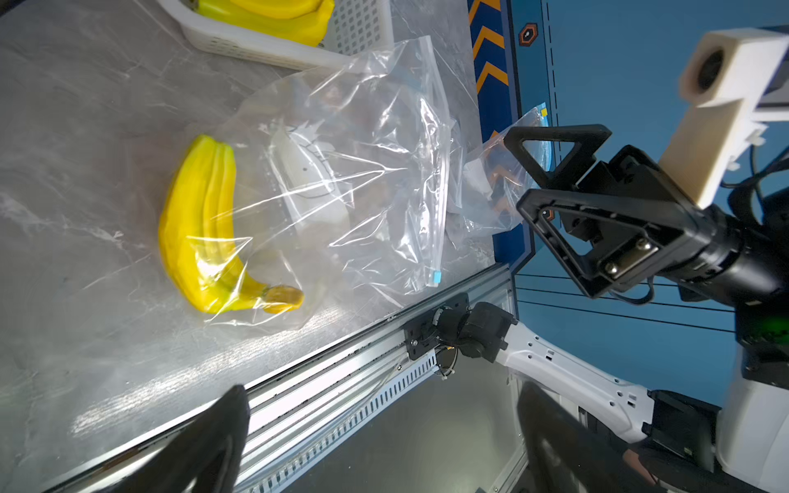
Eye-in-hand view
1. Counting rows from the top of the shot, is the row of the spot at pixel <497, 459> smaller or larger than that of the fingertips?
larger
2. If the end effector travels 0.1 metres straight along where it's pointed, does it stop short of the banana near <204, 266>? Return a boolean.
true
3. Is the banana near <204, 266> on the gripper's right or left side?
left
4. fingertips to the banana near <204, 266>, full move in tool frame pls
left by 0.166 metres, down by 0.044 metres, forward by 0.154 metres
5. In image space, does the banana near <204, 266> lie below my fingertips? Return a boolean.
false
